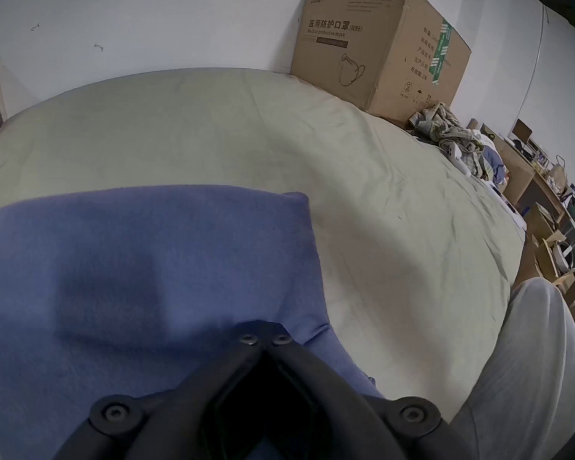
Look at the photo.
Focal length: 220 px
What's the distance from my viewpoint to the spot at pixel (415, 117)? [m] around 0.691 m
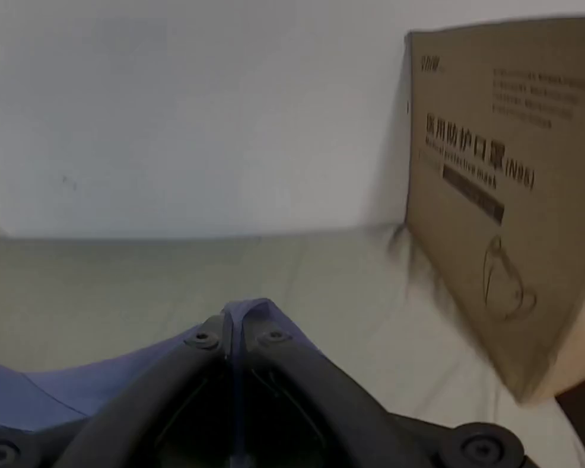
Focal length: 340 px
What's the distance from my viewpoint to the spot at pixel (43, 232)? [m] around 0.868 m
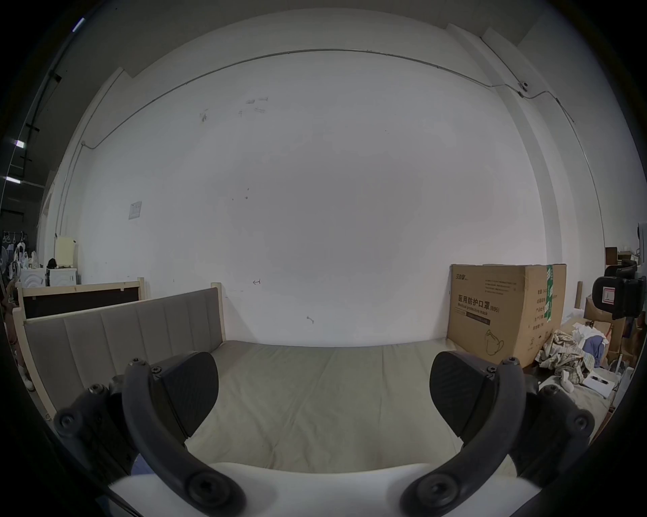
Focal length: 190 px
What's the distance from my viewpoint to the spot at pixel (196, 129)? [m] around 1.203 m
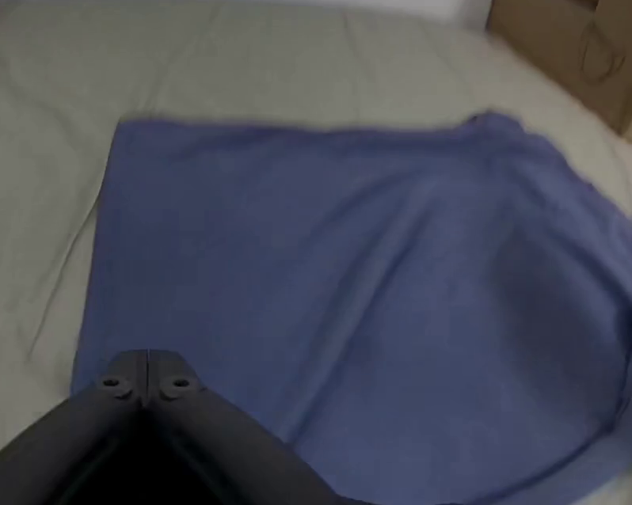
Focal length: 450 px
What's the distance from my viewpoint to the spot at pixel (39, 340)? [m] around 0.268 m
